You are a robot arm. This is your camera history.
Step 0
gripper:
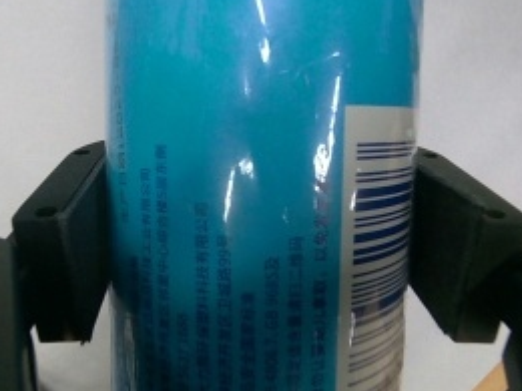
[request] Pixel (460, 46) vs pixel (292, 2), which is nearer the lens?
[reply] Pixel (292, 2)
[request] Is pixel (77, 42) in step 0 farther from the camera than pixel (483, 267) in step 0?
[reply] Yes
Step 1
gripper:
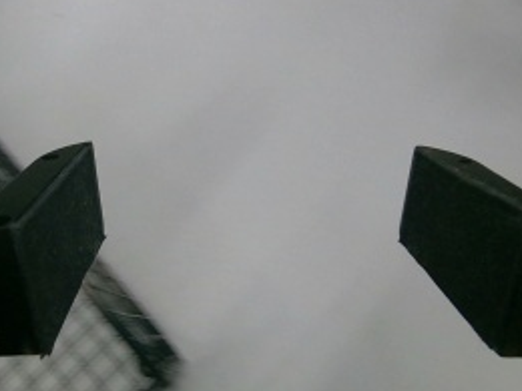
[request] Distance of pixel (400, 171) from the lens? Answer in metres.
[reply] Around 0.279 metres
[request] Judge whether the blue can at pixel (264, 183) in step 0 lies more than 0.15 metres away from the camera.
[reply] No
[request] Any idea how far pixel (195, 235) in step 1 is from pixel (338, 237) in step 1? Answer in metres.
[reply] Around 0.084 metres
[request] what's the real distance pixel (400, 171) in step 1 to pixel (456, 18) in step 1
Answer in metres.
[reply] Around 0.133 metres
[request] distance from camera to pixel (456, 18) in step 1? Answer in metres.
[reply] Around 0.323 metres
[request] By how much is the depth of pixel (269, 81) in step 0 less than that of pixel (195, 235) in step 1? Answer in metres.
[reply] 0.191 metres
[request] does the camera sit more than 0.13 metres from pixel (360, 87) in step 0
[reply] No
